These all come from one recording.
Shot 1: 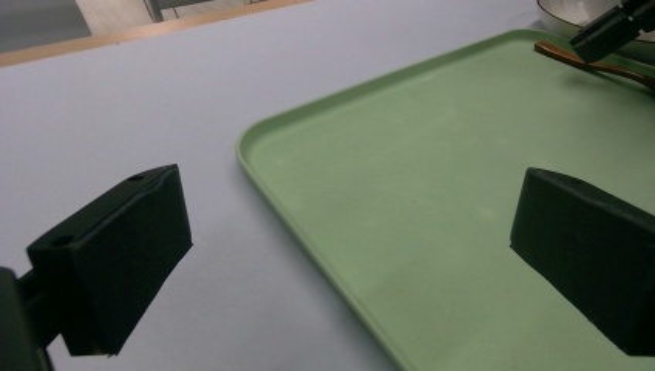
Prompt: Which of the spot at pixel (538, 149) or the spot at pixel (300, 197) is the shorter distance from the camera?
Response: The spot at pixel (300, 197)

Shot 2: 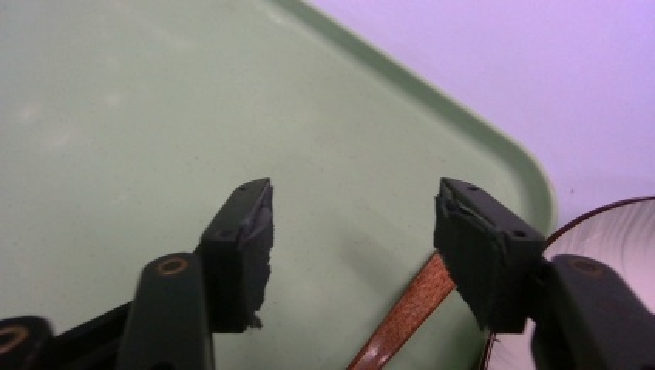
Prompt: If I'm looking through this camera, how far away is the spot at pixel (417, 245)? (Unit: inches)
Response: ~5.8 inches

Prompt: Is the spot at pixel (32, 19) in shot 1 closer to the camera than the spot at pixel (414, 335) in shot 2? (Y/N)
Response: N

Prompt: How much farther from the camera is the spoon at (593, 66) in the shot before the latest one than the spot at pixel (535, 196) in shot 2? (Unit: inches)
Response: 6.8 inches

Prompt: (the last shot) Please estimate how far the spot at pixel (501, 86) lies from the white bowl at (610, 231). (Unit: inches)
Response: ~3.6 inches

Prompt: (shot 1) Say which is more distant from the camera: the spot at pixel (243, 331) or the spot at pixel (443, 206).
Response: The spot at pixel (443, 206)

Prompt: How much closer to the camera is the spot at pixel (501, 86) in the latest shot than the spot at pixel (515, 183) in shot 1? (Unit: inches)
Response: 1.4 inches

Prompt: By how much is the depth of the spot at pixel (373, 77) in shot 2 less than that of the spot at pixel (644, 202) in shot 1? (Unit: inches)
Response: 1.1 inches

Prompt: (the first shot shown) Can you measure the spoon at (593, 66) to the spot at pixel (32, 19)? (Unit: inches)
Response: ~66.8 inches

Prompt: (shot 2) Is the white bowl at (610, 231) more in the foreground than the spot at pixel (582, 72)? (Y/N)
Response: Y

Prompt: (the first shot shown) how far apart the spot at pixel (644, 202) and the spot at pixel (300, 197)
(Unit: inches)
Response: ~8.5 inches

